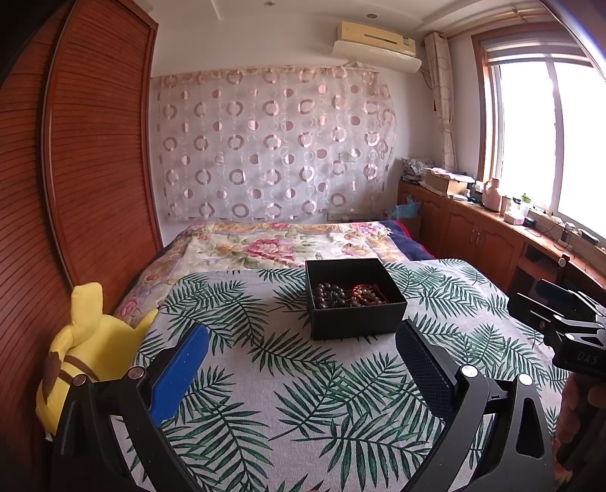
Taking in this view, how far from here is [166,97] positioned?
1519 millimetres

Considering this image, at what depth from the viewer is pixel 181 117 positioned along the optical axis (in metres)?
1.646

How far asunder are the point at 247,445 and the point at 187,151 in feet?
7.402

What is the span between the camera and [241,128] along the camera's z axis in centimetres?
180.7

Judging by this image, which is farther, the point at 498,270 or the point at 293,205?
the point at 293,205

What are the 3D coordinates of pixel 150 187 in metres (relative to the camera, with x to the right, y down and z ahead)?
(-0.860, -0.396, 1.075)

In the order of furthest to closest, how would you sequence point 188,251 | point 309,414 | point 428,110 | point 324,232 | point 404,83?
point 428,110
point 404,83
point 324,232
point 188,251
point 309,414

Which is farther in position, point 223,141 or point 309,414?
point 223,141

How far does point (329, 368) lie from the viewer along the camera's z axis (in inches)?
10.41

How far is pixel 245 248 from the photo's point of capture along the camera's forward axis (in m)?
1.254

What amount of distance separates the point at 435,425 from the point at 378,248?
45.66 inches

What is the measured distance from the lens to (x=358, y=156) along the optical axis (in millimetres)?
2040

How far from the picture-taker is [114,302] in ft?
2.411

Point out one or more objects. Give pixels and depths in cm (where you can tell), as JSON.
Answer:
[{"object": "red bead bracelet", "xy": [366, 291]}, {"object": "leaf-print cloth", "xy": [303, 397], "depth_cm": 22.6}]

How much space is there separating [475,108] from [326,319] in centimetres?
230.9

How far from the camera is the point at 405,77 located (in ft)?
5.590

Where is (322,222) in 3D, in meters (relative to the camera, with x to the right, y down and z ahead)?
(0.194, -0.351, 2.315)

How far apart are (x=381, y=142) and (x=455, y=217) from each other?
1.053m
